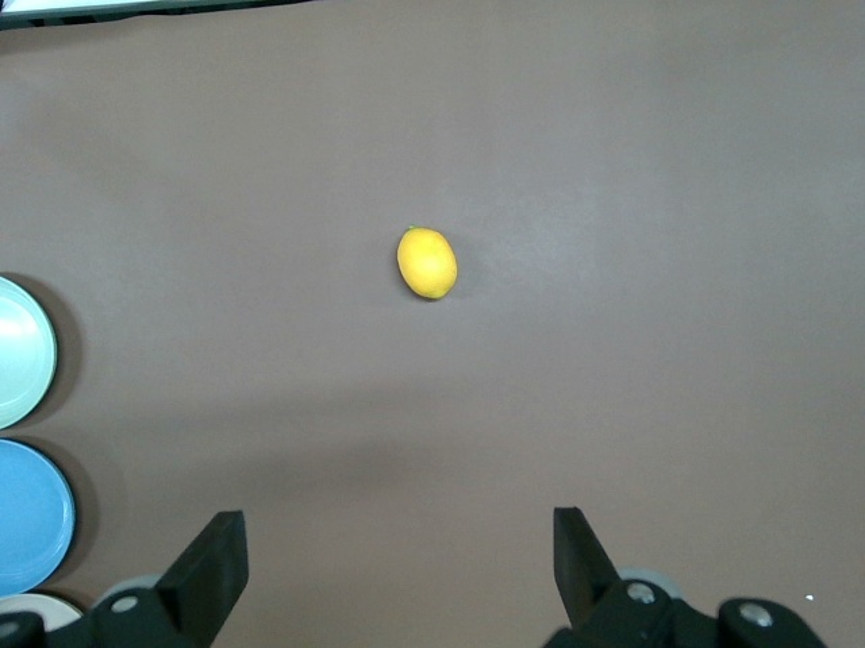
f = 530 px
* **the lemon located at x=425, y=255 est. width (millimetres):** 68
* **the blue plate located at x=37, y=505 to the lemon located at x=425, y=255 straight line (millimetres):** 582
